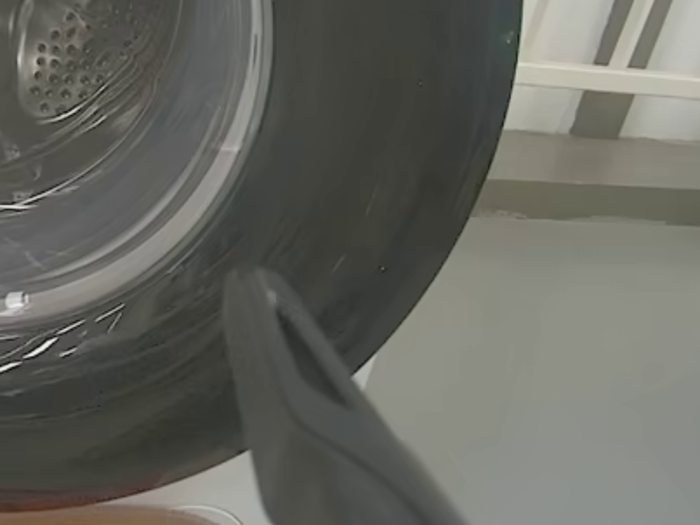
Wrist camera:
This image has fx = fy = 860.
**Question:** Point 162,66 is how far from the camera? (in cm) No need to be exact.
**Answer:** Around 45 cm.

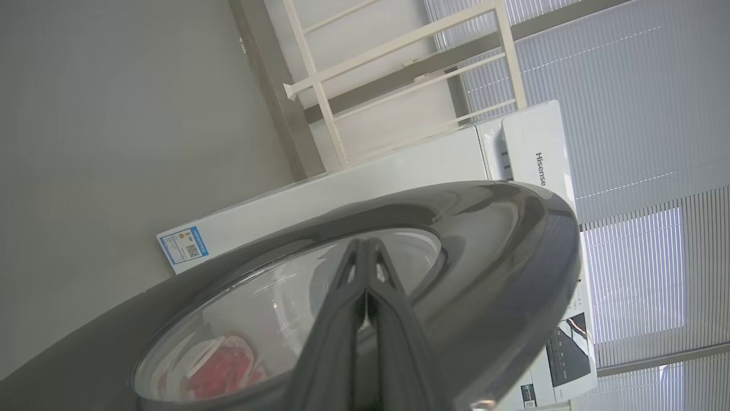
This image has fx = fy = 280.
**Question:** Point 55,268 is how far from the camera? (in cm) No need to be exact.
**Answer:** Around 45 cm.

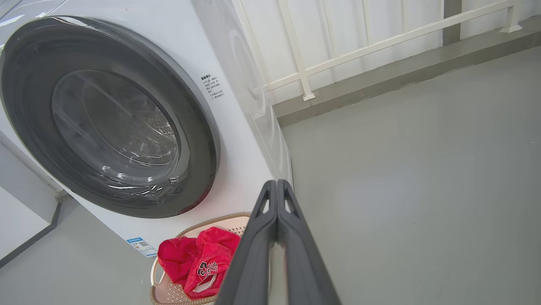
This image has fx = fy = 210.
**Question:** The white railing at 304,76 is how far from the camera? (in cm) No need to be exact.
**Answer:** Around 116 cm.

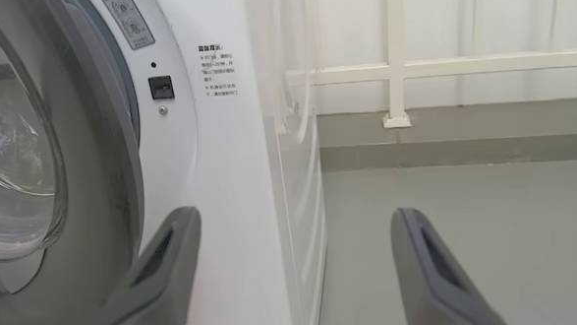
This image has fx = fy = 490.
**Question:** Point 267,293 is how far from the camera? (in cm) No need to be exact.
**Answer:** Around 52 cm.

